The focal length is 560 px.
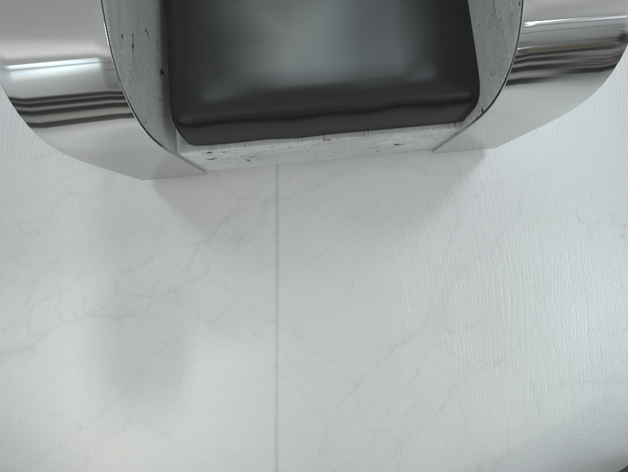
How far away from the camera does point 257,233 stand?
1332 millimetres

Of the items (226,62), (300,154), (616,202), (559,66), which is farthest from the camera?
(616,202)

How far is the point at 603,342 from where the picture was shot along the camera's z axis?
1.33 meters

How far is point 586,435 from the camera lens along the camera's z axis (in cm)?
133

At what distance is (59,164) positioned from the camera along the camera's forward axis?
1332 mm

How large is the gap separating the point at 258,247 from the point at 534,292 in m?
0.66

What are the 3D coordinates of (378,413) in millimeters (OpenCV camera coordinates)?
(151, 414, 1334)

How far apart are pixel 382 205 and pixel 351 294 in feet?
0.72

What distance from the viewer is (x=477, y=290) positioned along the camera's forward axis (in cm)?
133

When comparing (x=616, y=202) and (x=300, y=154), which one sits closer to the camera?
(x=300, y=154)

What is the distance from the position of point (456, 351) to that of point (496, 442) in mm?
231

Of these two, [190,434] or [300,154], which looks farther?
[190,434]

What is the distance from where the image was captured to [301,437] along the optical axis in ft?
4.38

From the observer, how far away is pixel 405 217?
1.33 meters

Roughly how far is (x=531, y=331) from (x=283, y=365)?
59 centimetres

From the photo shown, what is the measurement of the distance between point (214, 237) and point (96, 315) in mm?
330

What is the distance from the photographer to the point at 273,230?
1332 millimetres

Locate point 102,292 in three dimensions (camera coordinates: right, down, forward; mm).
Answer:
(-496, 132, 1333)

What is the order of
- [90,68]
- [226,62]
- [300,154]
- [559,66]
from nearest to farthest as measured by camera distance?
1. [90,68]
2. [559,66]
3. [226,62]
4. [300,154]

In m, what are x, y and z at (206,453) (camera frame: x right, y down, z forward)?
(-0.25, 0.51, 1.33)

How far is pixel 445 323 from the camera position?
4.37ft

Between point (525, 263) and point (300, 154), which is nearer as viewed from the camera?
point (300, 154)

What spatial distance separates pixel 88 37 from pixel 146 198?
0.67 m
